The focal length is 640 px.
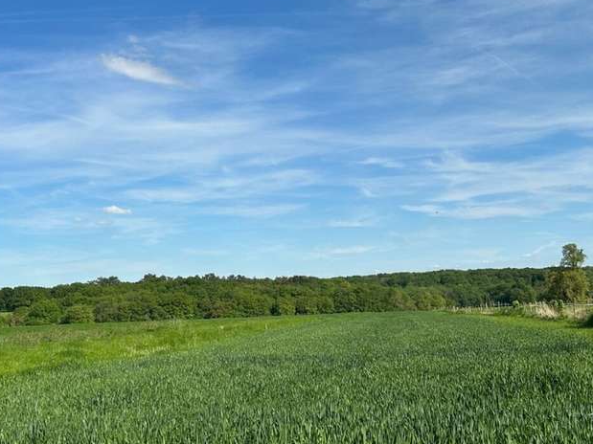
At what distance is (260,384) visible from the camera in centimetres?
1324

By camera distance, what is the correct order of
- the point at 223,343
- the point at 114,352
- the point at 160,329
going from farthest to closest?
the point at 160,329, the point at 223,343, the point at 114,352

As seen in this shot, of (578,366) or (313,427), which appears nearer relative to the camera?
(313,427)

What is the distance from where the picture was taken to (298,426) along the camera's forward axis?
7627mm

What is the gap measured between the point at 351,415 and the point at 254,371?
8.53 meters

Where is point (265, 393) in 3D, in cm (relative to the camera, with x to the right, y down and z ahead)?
(-54, 314, 1159)

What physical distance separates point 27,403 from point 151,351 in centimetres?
2108

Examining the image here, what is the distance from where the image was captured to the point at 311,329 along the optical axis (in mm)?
49337

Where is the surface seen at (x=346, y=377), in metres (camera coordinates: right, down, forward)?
(1.12, 3.46, 14.01)

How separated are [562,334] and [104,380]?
2178cm

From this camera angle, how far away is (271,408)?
9428 mm

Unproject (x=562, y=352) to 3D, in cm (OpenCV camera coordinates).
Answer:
(783, 385, 1824)

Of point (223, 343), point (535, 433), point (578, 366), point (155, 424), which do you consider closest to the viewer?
point (535, 433)

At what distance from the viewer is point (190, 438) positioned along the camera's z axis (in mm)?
7405

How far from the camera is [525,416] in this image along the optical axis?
7.61 metres

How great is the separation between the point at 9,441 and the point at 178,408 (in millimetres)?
2739

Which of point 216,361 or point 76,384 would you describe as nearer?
point 76,384

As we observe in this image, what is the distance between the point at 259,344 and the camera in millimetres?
31146

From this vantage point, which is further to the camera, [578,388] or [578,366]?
[578,366]

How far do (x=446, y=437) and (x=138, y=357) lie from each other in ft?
76.9

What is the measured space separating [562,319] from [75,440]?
174 ft

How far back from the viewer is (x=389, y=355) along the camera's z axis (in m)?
20.5

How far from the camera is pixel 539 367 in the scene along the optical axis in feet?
44.1
